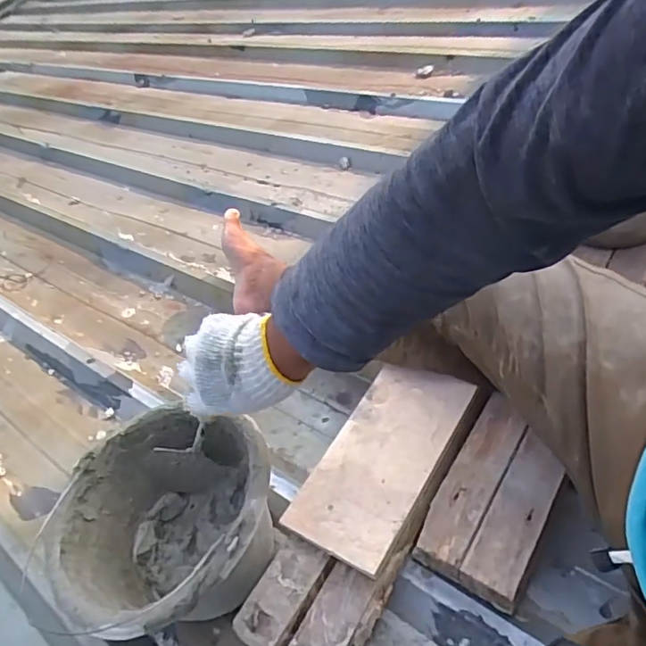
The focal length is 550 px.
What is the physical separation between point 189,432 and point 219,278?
1.414 feet

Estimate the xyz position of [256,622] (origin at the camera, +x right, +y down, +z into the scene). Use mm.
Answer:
(-67, 302, 551)

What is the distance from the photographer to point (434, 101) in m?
1.443

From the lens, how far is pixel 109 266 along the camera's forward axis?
1.192 meters

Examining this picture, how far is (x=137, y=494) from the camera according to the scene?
2.171ft

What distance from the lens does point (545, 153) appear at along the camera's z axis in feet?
0.872

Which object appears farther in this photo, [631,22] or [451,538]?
[451,538]

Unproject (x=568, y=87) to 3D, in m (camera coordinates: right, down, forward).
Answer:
(0.113, -0.108, 0.250)

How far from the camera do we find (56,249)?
1297mm

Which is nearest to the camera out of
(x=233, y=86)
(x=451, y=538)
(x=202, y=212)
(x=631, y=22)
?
(x=631, y=22)

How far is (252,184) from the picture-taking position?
1365 millimetres

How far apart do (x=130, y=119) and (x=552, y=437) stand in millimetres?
1687

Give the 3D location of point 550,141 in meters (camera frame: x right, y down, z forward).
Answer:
(0.109, -0.087, 0.262)

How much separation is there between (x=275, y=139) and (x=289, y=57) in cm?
65.1

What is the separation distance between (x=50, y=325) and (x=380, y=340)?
860 mm

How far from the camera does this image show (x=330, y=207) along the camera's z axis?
1194 mm

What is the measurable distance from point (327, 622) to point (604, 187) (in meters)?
0.473

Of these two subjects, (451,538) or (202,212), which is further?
(202,212)

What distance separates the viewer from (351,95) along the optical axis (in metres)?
1.576

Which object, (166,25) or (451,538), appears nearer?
(451,538)

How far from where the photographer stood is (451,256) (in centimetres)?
34.9

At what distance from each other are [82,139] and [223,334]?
1.488m

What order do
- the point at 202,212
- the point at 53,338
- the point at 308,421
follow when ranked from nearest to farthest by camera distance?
the point at 308,421
the point at 53,338
the point at 202,212
